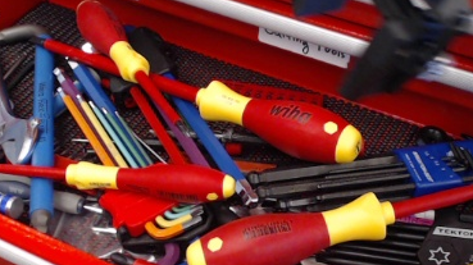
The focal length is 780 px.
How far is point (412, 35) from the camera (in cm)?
29.2
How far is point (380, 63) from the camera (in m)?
0.30
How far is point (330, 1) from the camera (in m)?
0.36
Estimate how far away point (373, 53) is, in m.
0.31
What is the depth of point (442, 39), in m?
0.29
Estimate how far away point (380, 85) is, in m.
0.33
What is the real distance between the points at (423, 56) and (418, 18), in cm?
1.4
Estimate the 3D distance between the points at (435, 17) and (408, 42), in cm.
1.5
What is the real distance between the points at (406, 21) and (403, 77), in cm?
4.1
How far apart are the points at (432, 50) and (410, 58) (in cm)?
1.1
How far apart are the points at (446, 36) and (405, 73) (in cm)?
4.6
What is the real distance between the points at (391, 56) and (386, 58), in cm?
0.2
